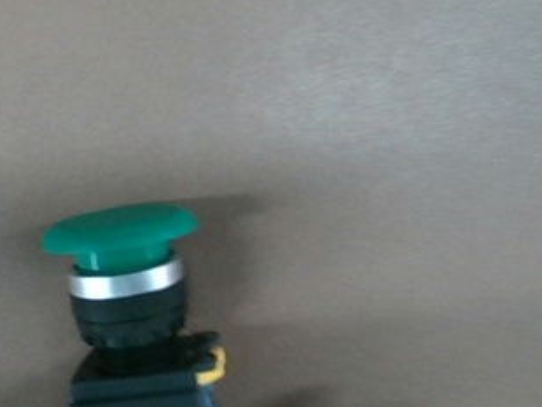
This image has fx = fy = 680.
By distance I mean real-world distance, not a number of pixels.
measured distance the spot at [261, 89] to the spot at [37, 287] ... 8.5 centimeters
the spot at [394, 289] camera distance ... 19.3 centimeters
distance from camera to the spot at [261, 89] ... 18.8 centimeters
real distance the spot at [84, 315] to the spot at [394, 289] ... 8.5 centimeters
camera-to-spot at [37, 287] distance ... 19.1 centimeters
distance from camera to the spot at [58, 159] ... 18.8 centimeters
Euclidean the spot at [284, 255]–the spot at [58, 159] ... 6.9 centimeters
nearer the camera, the spot at [284, 255] or the spot at [84, 315] ... The spot at [84, 315]
